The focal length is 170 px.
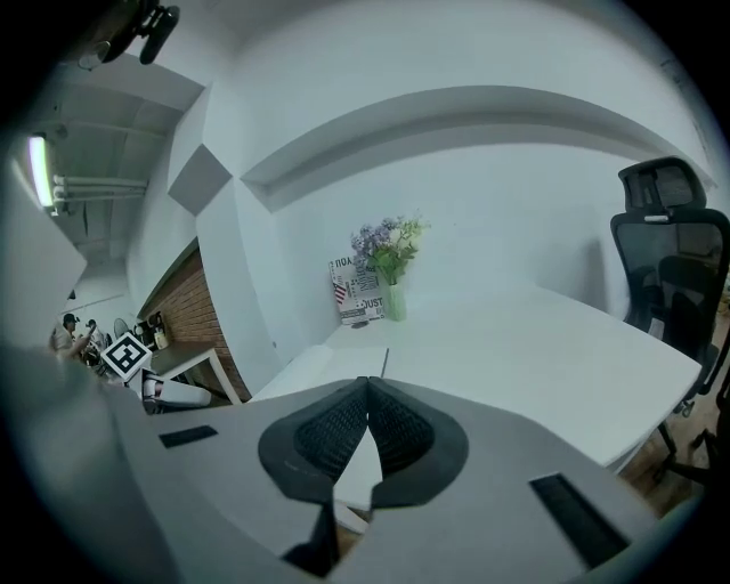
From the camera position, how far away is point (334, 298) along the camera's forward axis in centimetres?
72.9

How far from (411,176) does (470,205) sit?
236mm

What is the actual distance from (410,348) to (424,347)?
0.115 ft

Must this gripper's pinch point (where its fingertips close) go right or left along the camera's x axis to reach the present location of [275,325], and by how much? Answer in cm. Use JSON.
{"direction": "left", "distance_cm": 37.8}

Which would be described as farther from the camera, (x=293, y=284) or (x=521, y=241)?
(x=293, y=284)

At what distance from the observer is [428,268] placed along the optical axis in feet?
1.975

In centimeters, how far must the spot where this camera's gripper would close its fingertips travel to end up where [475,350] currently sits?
31.3

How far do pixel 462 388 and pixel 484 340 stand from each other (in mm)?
157

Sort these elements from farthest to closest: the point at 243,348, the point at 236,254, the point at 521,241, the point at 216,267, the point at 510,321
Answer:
the point at 243,348, the point at 216,267, the point at 236,254, the point at 521,241, the point at 510,321

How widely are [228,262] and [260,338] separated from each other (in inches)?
14.00

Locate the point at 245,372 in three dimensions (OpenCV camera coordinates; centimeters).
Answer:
(-66.3, 44.2, 78.1)

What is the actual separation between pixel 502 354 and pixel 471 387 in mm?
108

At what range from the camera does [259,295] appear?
622 mm

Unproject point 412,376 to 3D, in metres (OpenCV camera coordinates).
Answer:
(0.083, 0.156, 0.292)

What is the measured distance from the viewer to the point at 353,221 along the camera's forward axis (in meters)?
0.638

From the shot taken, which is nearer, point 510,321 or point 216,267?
point 510,321

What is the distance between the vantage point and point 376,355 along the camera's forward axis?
0.388m

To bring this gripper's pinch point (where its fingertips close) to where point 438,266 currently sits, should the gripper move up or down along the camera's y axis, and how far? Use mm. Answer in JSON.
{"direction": "up", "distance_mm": 145}

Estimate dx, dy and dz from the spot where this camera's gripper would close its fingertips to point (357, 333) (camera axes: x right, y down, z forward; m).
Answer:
(-0.024, 0.085, 0.449)

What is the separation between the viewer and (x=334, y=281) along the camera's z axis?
648mm

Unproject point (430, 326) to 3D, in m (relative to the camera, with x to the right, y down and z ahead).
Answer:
(0.184, 0.102, 0.477)

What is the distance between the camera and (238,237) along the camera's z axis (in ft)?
1.892

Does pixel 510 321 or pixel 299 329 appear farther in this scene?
pixel 299 329

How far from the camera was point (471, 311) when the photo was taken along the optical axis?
0.491m

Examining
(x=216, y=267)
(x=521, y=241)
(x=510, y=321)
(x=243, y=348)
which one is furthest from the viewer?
(x=243, y=348)

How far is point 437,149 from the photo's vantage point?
49.8cm

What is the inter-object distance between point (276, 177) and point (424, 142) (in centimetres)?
65.5
